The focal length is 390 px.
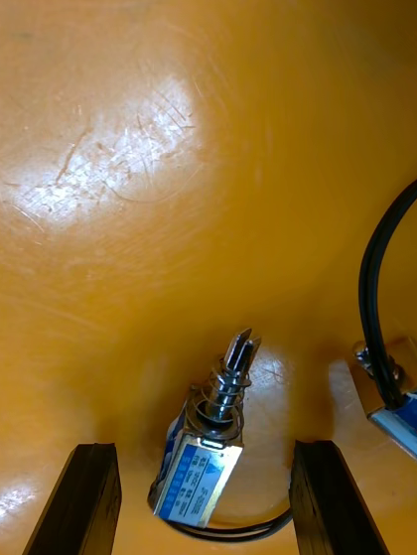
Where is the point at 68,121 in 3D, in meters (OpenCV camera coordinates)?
(-0.025, -0.028, 0.069)

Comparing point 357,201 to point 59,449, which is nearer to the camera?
point 357,201

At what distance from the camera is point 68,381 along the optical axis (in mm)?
97

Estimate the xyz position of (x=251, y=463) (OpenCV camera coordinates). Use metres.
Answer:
(0.012, 0.051, 0.108)

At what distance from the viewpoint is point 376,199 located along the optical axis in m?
0.073

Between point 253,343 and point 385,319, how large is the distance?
0.096 feet

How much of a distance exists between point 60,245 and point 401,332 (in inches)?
3.00

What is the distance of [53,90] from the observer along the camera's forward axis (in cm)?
6.7

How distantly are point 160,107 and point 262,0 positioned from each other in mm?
23

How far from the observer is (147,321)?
0.088 m

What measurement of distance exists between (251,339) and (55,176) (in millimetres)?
53

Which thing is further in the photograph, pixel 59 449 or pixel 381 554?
pixel 59 449

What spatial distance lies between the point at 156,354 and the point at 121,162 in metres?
0.045

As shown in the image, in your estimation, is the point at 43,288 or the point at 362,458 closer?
the point at 43,288

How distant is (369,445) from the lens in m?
0.103

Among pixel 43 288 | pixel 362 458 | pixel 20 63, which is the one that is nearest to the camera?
pixel 20 63

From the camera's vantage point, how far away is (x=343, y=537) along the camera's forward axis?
0.073 metres

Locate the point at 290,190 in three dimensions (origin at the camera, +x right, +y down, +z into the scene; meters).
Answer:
(0.015, -0.017, 0.074)

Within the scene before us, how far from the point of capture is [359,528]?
0.074 m

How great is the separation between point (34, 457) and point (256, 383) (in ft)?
0.224

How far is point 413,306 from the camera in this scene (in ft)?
0.274

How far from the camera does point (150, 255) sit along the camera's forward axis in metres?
0.081

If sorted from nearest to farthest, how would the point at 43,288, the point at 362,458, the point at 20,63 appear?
1. the point at 20,63
2. the point at 43,288
3. the point at 362,458
